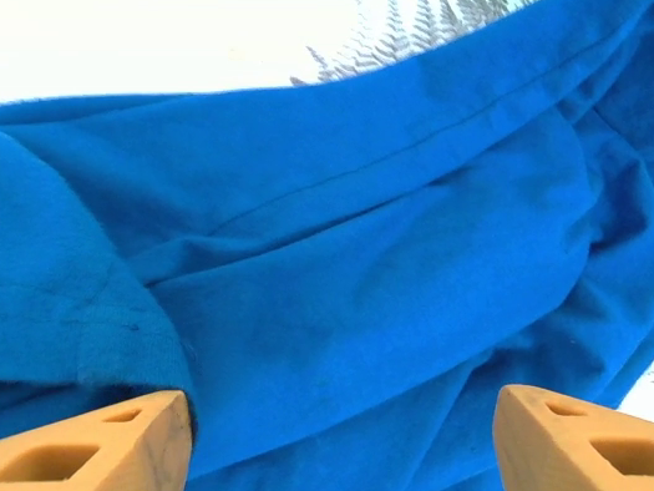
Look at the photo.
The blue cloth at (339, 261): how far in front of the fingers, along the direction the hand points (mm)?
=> Approx. 91 millimeters.
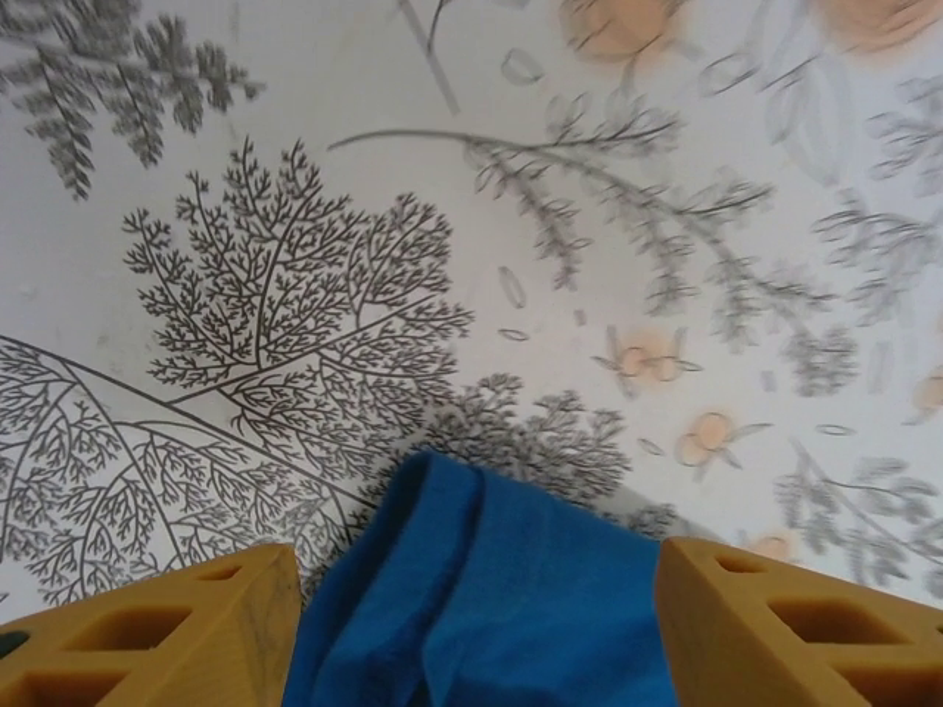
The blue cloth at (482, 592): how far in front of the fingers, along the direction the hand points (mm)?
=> Approx. 16 millimeters.
